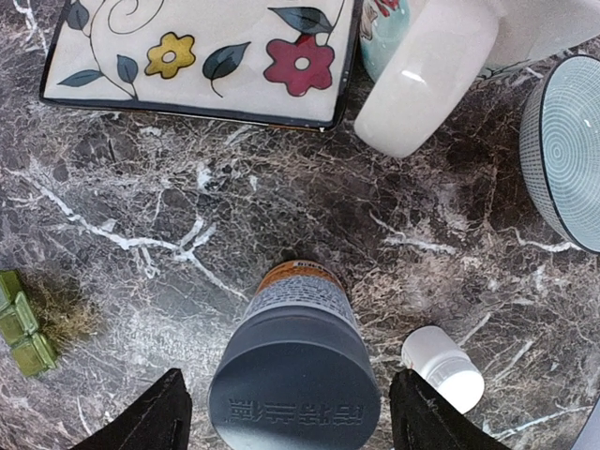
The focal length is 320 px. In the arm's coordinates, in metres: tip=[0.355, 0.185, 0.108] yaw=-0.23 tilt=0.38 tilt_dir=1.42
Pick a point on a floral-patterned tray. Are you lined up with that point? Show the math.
Floral-patterned tray: pixel (259, 61)
Spot straight below the gripper: (292, 388)
Offset right in the picture ≈ -0.019 m
Offset up in the picture ≈ 0.140 m
Picture right, in the arm's axes = (cos(yaw), sin(yaw)) = (cos(-0.23), sin(-0.23)) = (0.974, -0.228)
Picture up, in the arm's axes = (-sin(yaw), cos(yaw)) = (0.228, 0.974)
Move = offset right × picture right + offset up × picture up = -0.019 × (0.974, -0.228) + 0.140 × (0.228, 0.974) = (0.013, 0.141) m
New position = tip + move = (0.355, 0.185) + (0.013, 0.141) = (0.368, 0.326) m
Length of the move = √(0.013² + 0.141²) = 0.142 m
Lined up (within 0.02 m)? 0.142 ≥ 0.02, so no
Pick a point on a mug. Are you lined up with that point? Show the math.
Mug: pixel (427, 49)
Spot straight below the gripper: (292, 388)
Offset right in the picture ≈ 0.031 m
Offset up in the picture ≈ 0.091 m
Picture right, in the arm's axes = (cos(yaw), sin(yaw)) = (cos(-0.23), sin(-0.23)) = (0.974, -0.228)
Picture up, in the arm's axes = (-sin(yaw), cos(yaw)) = (0.228, 0.974)
Move = offset right × picture right + offset up × picture up = 0.031 × (0.974, -0.228) + 0.091 × (0.228, 0.974) = (0.051, 0.082) m
New position = tip + move = (0.355, 0.185) + (0.051, 0.082) = (0.406, 0.267) m
Length of the move = √(0.051² + 0.082²) = 0.097 m
Lined up (within 0.02 m)? 0.097 ≥ 0.02, so no
